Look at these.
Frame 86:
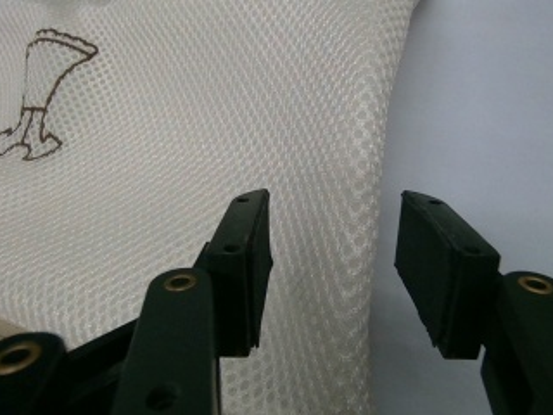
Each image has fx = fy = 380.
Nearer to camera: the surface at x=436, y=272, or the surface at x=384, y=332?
surface at x=436, y=272

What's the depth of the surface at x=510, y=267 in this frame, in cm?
12.5

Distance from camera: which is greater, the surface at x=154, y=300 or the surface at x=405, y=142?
surface at x=405, y=142

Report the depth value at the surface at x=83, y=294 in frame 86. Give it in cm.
14.8

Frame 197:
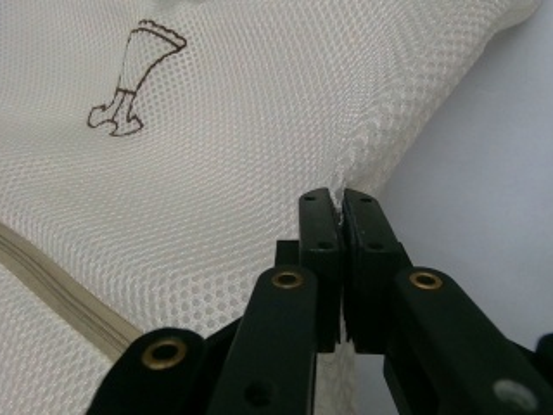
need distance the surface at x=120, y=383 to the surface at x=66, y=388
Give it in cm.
9.9

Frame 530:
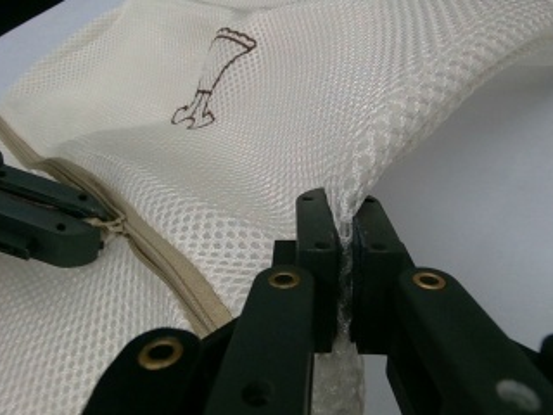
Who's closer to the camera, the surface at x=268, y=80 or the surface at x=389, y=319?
surface at x=389, y=319

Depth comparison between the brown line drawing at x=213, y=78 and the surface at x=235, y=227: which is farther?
brown line drawing at x=213, y=78

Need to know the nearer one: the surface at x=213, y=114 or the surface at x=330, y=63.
surface at x=330, y=63

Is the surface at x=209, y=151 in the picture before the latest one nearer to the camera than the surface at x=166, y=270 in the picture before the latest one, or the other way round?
surface at x=166, y=270 in the picture before the latest one

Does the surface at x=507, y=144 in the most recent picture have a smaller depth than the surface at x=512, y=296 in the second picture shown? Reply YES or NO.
NO

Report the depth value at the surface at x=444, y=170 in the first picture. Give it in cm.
14.7

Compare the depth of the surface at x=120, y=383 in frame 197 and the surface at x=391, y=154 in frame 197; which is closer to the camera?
surface at x=120, y=383 in frame 197

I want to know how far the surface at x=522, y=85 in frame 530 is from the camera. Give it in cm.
20.4

